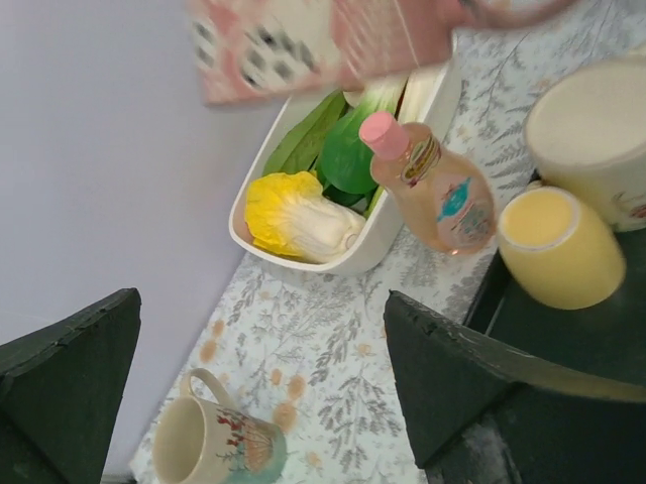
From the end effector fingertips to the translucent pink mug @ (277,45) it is 81 mm.
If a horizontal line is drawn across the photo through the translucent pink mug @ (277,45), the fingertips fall below it.
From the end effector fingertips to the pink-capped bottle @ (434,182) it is 286 mm.
